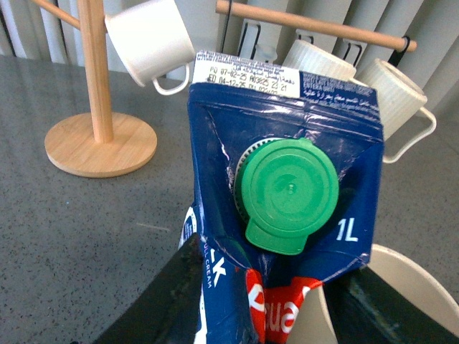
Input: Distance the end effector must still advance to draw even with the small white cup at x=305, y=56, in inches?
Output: Estimated 9.6 in.
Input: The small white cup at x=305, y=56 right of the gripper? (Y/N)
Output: Y
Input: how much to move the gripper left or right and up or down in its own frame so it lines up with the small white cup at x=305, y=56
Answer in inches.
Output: Move 2.8 in to the right and 1.1 in up.
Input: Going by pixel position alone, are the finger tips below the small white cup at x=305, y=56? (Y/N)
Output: Y.
